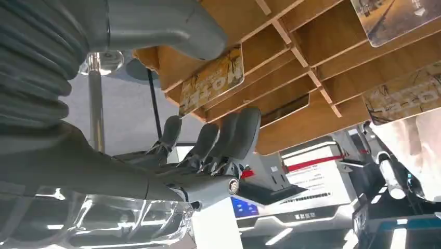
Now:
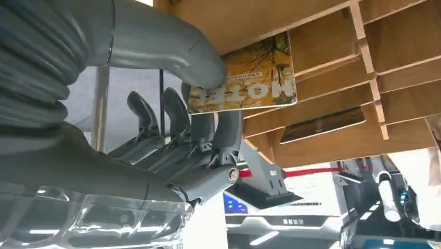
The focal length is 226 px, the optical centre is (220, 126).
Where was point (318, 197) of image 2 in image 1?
[326, 187]
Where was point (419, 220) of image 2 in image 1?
[423, 194]
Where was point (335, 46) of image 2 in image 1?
[273, 51]
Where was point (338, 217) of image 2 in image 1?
[348, 204]
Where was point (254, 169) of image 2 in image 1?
[255, 169]
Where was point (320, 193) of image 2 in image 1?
[327, 183]
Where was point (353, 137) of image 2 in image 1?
[315, 120]
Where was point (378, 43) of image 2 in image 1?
[309, 43]
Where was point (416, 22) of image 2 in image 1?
[331, 24]
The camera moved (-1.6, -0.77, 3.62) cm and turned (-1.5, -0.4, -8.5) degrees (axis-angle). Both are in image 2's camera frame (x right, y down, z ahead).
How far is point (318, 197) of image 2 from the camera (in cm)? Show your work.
Match in image 1: (326, 187)
Lens distortion: small
Corrected for the turn = (326, 187) rotated by (1.5, 0.4, 8.5) degrees = (317, 196)
Disparity in x = 317 - 318 = -1 px, too small to triangulate
Estimated depth ≈ 667.7 cm
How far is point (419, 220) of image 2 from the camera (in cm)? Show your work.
Match in image 1: (423, 194)
Lens distortion: small
Corrected for the turn = (423, 194) rotated by (1.5, 0.4, 8.5) degrees = (412, 217)
Disparity in x = 412 - 419 = -7 px, too small to triangulate
Estimated depth ≈ 157.3 cm
